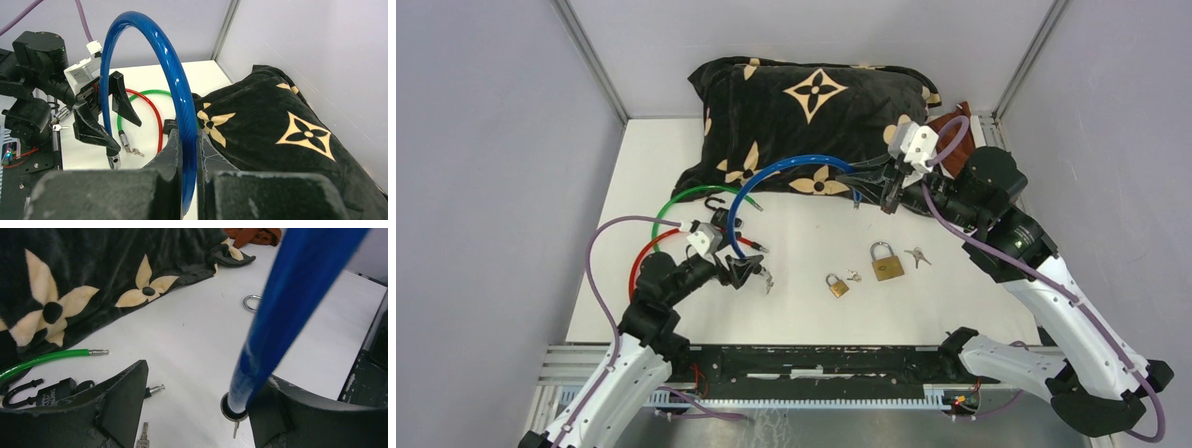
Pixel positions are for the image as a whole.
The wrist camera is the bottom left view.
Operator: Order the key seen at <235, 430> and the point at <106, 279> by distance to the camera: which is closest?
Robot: the key seen at <235, 430>
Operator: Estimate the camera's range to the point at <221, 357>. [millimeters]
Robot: 375 millimeters
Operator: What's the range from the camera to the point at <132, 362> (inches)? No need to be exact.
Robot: 14 inches
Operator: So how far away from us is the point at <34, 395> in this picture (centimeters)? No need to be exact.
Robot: 31 centimeters
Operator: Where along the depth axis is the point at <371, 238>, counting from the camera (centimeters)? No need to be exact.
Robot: 58 centimeters
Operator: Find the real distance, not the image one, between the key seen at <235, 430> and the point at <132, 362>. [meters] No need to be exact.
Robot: 0.21 meters
